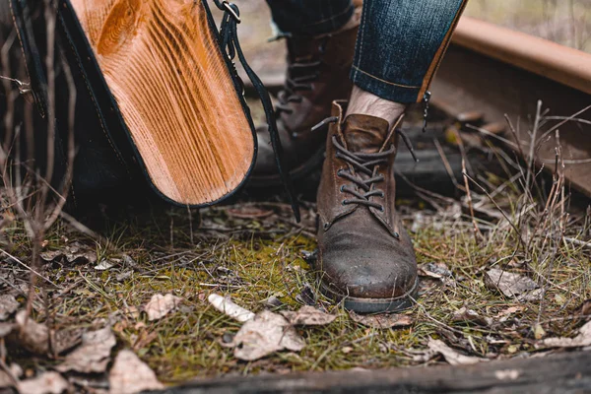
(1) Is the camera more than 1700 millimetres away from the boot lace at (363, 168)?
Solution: No.
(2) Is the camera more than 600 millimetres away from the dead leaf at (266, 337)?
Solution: Yes.
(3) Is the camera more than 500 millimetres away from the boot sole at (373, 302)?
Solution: Yes.
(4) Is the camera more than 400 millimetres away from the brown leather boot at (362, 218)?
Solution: Yes.
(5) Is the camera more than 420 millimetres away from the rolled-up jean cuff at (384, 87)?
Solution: Yes.
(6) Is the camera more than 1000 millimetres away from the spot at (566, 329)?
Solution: No.
